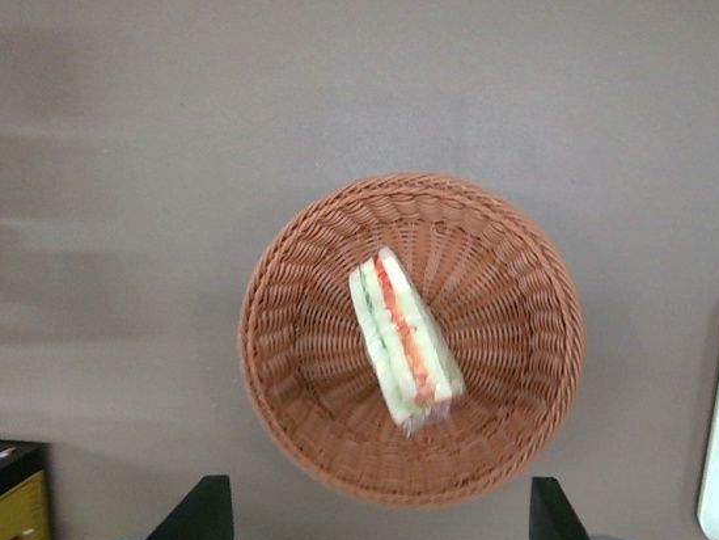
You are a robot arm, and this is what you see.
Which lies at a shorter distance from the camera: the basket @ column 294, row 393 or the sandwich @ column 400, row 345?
sandwich
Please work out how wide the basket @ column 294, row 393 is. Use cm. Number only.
29.1
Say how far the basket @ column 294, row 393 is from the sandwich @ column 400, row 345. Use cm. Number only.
14.4
